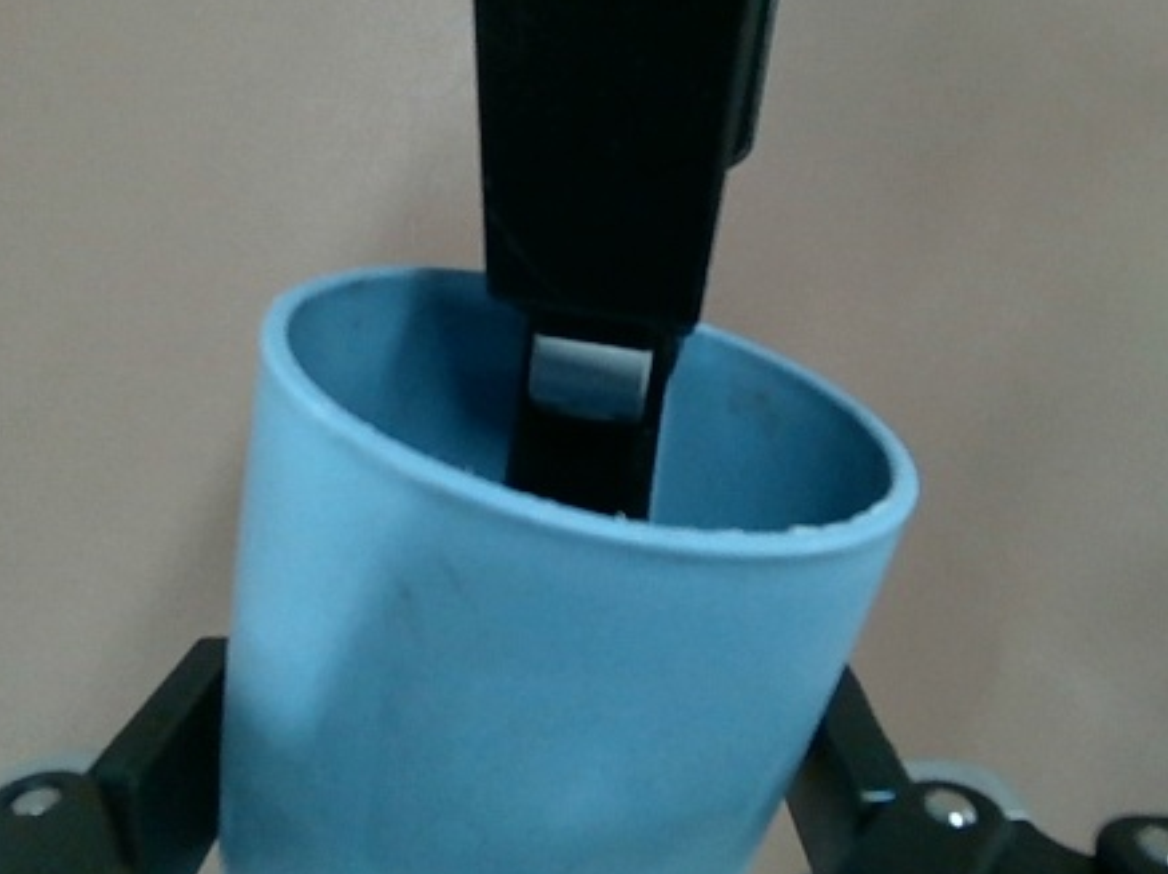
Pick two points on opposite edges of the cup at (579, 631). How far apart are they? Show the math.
Physical size ≈ 6.6 cm
Edge pixels: (236, 602), (846, 655)
Size in pixels = √((846 − 236)² + (655 − 602)²) = 612 px
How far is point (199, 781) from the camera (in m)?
0.132
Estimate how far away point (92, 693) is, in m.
0.515
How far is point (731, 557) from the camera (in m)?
0.094
